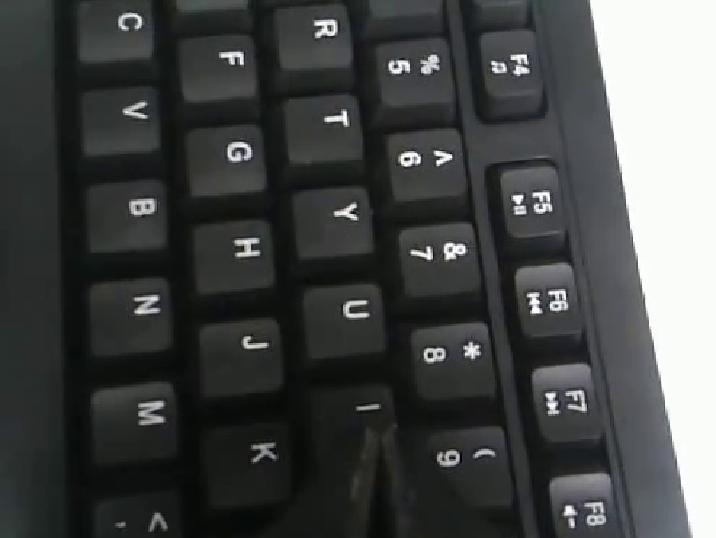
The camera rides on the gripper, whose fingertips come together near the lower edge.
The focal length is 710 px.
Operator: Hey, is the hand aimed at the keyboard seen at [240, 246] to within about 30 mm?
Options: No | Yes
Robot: No
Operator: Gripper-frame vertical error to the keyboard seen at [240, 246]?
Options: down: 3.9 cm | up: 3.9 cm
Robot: up: 3.9 cm
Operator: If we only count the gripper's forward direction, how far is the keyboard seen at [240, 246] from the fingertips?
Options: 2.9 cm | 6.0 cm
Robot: 2.9 cm
